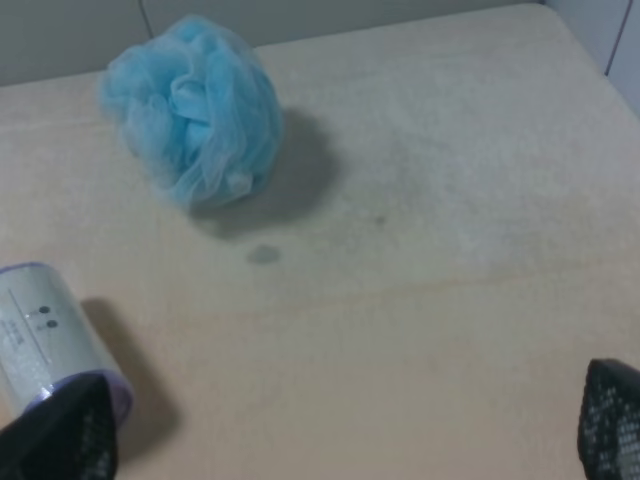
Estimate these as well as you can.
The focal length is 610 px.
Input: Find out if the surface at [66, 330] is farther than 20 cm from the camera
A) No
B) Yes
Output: B
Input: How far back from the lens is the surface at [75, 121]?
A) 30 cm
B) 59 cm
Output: B
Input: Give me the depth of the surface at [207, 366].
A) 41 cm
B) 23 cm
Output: A
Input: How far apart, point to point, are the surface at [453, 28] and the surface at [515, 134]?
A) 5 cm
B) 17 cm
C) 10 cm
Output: B
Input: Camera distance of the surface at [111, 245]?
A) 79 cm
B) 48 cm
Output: B
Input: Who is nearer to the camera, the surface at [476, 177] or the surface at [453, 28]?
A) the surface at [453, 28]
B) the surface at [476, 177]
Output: B
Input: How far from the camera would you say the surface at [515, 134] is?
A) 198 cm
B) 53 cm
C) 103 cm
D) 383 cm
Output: B
